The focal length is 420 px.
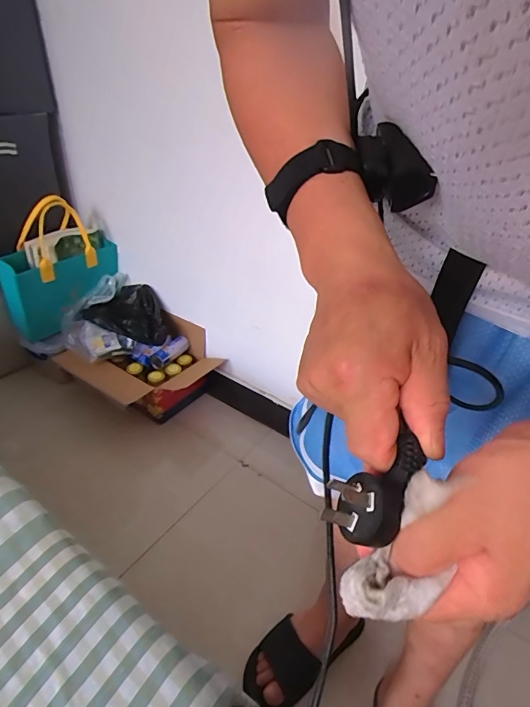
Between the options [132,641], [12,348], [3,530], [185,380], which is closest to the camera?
[132,641]

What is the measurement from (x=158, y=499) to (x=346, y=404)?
40.16 inches

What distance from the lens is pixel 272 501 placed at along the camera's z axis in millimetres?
1135

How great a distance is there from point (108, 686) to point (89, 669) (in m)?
0.03

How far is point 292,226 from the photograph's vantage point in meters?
0.31

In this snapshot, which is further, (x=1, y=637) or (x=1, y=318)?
(x=1, y=318)

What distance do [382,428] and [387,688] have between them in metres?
0.74

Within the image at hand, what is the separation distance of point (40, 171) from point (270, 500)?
4.306ft

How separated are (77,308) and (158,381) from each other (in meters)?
0.42

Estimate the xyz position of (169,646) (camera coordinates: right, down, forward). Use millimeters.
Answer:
(-98, 303, 436)

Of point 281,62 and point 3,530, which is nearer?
point 281,62

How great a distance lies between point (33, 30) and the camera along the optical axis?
1.31 m

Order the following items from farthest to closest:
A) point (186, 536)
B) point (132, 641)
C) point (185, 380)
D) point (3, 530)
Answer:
point (185, 380)
point (186, 536)
point (3, 530)
point (132, 641)

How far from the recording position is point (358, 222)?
0.27 meters

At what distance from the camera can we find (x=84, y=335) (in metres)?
1.36

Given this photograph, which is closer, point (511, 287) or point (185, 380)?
point (511, 287)

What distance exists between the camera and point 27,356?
153.9cm

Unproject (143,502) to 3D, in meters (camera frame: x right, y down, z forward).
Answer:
(-0.323, 0.395, 1.123)

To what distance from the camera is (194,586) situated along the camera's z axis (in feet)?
3.15

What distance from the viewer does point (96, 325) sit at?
1.39m

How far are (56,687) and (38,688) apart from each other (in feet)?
0.06

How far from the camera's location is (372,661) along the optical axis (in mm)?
810

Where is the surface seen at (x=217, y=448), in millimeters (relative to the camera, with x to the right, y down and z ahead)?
(-142, 284, 1265)
